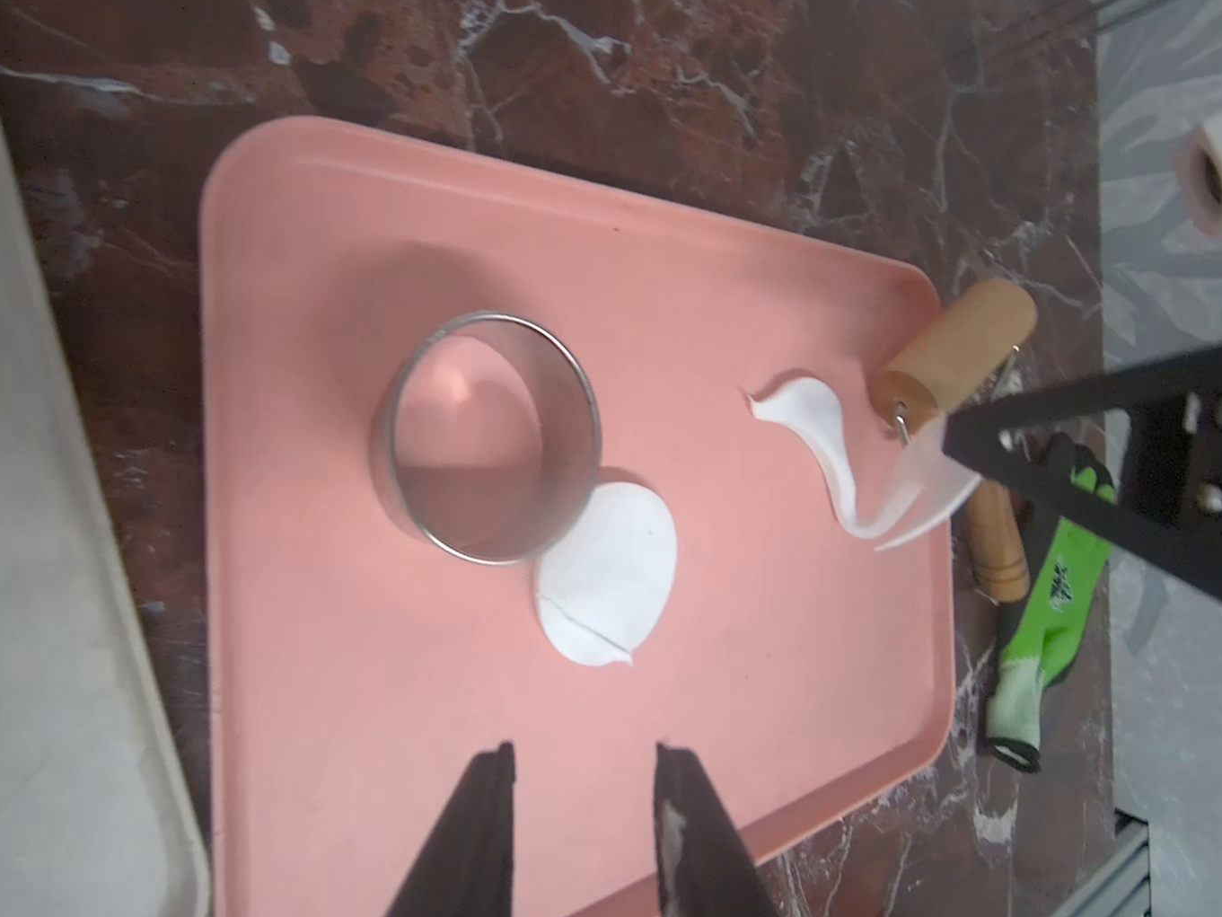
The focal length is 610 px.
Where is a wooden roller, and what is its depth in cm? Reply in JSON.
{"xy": [948, 359], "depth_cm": 31.4}
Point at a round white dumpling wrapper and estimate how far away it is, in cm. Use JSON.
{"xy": [607, 572], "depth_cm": 23.5}
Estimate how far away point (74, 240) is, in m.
0.157
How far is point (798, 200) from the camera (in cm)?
31.7
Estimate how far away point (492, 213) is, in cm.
21.8
